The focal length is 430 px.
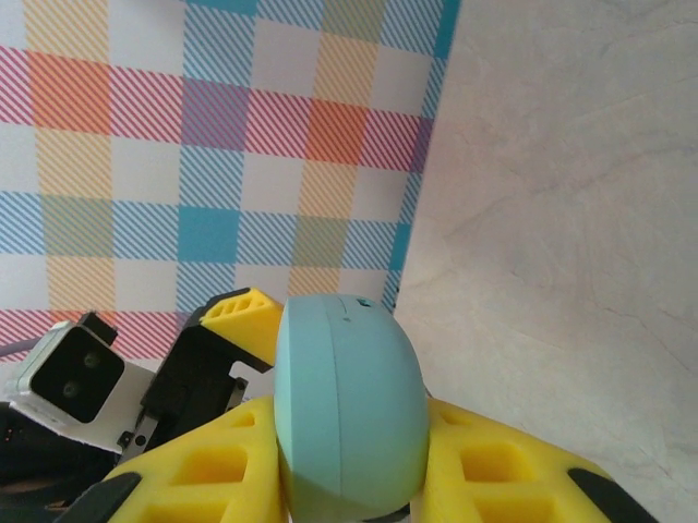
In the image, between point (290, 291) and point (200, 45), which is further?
point (290, 291)

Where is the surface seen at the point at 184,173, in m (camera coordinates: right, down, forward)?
(-0.225, -0.126, 0.604)

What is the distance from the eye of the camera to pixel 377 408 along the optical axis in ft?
0.237

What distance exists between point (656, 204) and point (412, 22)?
0.458 m

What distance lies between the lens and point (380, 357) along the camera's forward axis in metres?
0.078

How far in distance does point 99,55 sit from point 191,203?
0.212 metres

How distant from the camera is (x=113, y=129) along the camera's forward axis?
1.838ft

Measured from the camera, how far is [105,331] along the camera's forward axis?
0.828 ft

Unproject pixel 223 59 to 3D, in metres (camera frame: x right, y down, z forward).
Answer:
(-0.160, -0.271, 0.565)

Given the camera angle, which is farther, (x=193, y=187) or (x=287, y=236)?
(x=287, y=236)

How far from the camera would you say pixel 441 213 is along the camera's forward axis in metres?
0.569

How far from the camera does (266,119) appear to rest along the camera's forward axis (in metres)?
0.607

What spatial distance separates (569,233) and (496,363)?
0.519ft

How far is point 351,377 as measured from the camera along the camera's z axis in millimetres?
74

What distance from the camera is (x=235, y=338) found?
0.258 metres

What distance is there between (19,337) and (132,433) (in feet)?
1.727

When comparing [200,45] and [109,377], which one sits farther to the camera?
[200,45]

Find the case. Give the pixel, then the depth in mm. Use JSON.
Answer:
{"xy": [350, 414], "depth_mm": 71}
